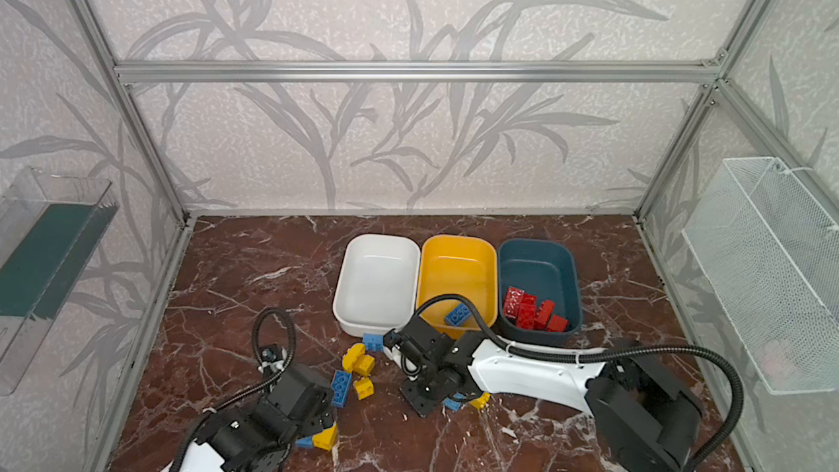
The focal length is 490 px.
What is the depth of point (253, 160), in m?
1.16
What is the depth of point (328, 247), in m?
1.17
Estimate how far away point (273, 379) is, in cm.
62.6
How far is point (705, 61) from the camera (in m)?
0.95
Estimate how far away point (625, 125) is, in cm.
108.8
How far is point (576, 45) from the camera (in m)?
0.95
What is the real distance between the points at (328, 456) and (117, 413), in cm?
43.1
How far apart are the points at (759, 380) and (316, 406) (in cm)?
66.6
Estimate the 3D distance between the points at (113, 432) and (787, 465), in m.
1.20
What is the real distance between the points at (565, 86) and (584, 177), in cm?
27.1
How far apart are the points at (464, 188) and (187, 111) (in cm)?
66.1
